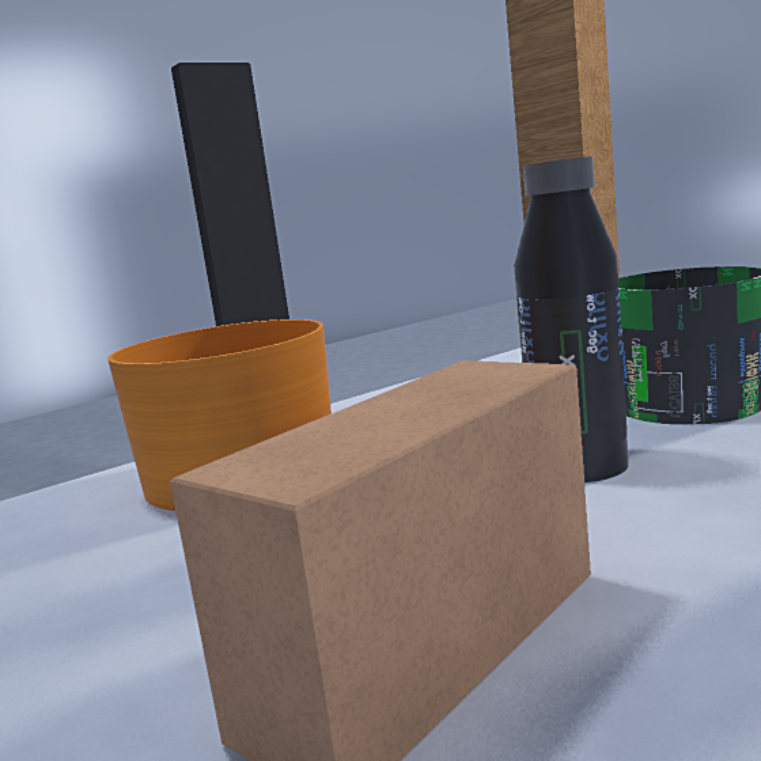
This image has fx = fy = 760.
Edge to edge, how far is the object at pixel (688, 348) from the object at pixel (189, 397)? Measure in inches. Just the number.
6.3
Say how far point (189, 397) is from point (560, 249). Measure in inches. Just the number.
7.0
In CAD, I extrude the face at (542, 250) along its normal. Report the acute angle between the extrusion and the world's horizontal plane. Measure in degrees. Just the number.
19
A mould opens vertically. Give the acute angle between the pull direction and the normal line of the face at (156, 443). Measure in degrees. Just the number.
87
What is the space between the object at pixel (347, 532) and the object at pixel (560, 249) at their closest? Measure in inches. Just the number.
2.9
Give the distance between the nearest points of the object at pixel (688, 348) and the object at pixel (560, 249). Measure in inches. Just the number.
1.9
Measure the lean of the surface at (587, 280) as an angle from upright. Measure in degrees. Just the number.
0
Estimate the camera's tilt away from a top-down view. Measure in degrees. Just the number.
77
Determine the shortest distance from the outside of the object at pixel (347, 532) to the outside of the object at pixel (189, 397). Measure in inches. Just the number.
4.6
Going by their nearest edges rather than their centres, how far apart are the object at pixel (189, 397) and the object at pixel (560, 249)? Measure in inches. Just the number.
4.0
